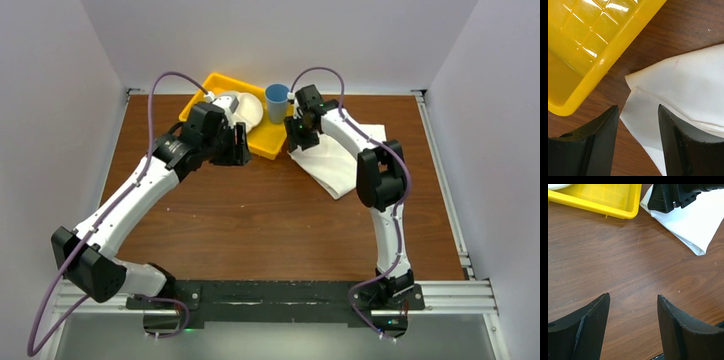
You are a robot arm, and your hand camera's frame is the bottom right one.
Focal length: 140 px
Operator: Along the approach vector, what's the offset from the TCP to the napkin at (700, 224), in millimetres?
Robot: It's 325 millimetres.
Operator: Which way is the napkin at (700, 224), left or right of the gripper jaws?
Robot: Right.
